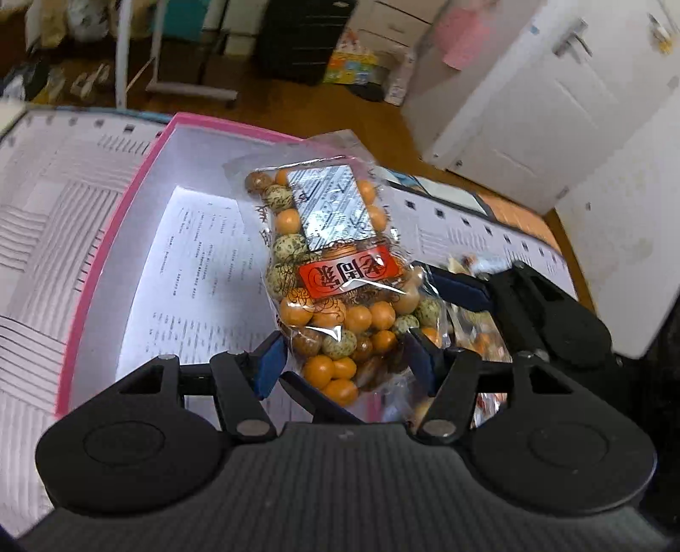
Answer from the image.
Q1. Find a snack bag. Give the pixel, then the depth in millimetres. Write "unknown" for anything that's not in the picture.
A1. (335, 271), 153 mm

Q2. Find the pink box. Give the pixel, then the depth in millimetres. Write "unknown" for anything that's not in the picture.
A2. (127, 204), 203 mm

Q3. Looking at this photo, what's the depth of pixel (164, 281) in millimetres?
A3. 280 mm

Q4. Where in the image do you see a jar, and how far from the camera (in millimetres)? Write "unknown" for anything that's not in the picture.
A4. unknown

Q5. distance from pixel (590, 289) to pixel (126, 289) in millimetres?
A5. 1969 mm

